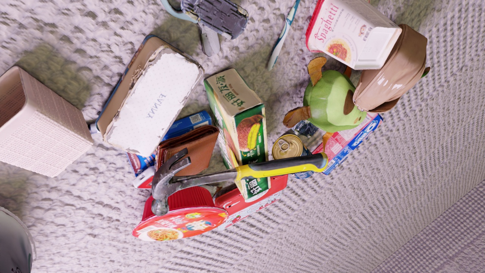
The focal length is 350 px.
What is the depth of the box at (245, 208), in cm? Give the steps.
Edges: (217, 228), (287, 175)
Real size ≈ 22.5 cm
Size in the image = √((287 - 217)² + (228 - 175)²) = 88 px
Distance from the camera = focal length × real size / size in the image = 350 × 22.5 / 88 = 89.5 cm
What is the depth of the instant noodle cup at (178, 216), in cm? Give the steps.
Edges: (132, 233), (227, 211)
Real size ≈ 19.7 cm
Size in the image = √((227 - 132)² + (233 - 211)²) = 98 px
Distance from the camera = focal length × real size / size in the image = 350 × 19.7 / 98 = 70.4 cm
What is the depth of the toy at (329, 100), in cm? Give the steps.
Edges: (323, 56), (290, 128)
Real size ≈ 16.7 cm
Size in the image = √((323 - 290)² + (128 - 56)²) = 79 px
Distance from the camera = focal length × real size / size in the image = 350 × 16.7 / 79 = 74.0 cm
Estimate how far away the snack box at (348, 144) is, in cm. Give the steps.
Edges: (323, 172), (382, 118)
Real size ≈ 20.9 cm
Size in the image = √((382 - 323)² + (172 - 118)²) = 80 px
Distance from the camera = focal length × real size / size in the image = 350 × 20.9 / 80 = 91.4 cm
